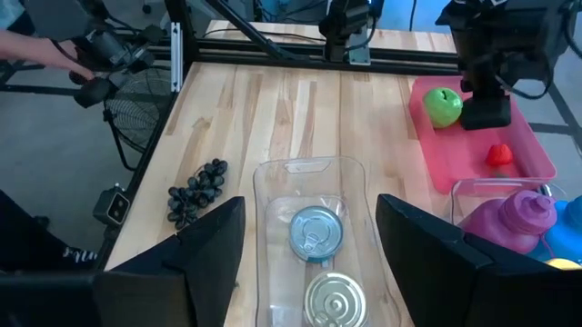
1. What is the Euclidean distance from the gripper fingertips to the purple bottle located at (512, 221)? In centimeters, please.
33.8 cm
2. how far do the fingers have to go forward to get to the can located at (336, 308)
In centimeters, please.
20.5 cm
3. In the gripper frame, what is the left/right and up/down move toward the can located at (336, 308)? In centimeters, please.
5.2 cm to the right, 26.7 cm down
4. how far do I still have to push forward to be even with the blue bottle located at (562, 236)
In centimeters, please.
20.6 cm
5. Distance and direction, both horizontal and vertical, from the gripper's aim to the blue bottle located at (562, 236)? In centimeters, please.
32.0 cm to the right, 15.4 cm down
